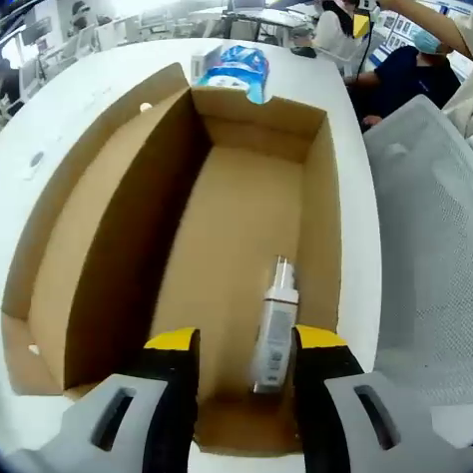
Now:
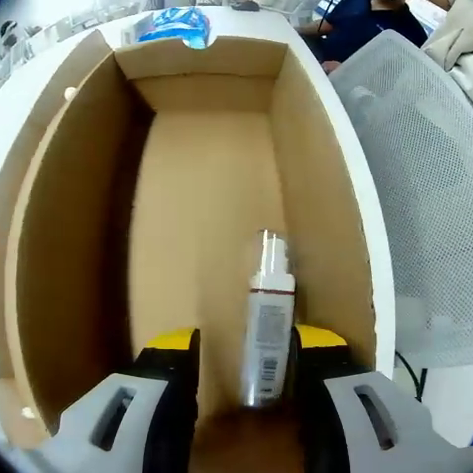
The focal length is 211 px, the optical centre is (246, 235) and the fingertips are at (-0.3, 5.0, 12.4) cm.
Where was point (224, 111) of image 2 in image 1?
[268, 155]
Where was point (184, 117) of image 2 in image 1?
[236, 153]
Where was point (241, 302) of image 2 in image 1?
[255, 307]
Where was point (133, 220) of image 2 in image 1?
[177, 235]
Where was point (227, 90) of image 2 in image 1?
[273, 140]
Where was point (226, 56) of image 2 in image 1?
[276, 113]
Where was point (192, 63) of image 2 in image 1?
[250, 113]
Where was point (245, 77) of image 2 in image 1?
[290, 132]
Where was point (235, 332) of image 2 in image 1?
[249, 328]
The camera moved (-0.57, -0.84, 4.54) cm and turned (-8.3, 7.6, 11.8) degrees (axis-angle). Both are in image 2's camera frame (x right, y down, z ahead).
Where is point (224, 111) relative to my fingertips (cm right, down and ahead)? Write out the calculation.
In image 1: (268, 155)
Lens distortion: too large to triangulate
Estimated depth ≈ 19.2 cm
Right of the camera ≈ -2.3 cm
Down from the camera ≈ -13.0 cm
Offset = (right, down, depth) - fingertips = (-2.3, -13.0, 19.2) - (-0.3, 5.0, 12.4) = (-2.0, -18.0, 6.8) cm
Between the fingers? no
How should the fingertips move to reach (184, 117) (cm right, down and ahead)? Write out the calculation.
In image 1: (236, 153)
Lens distortion: too large to triangulate
Estimated depth ≈ 18.5 cm
Right of the camera ≈ -6.4 cm
Down from the camera ≈ -12.1 cm
Offset = (right, down, depth) - fingertips = (-6.4, -12.1, 18.5) - (-0.3, 5.0, 12.4) = (-6.1, -17.1, 6.1) cm
Between the fingers? no
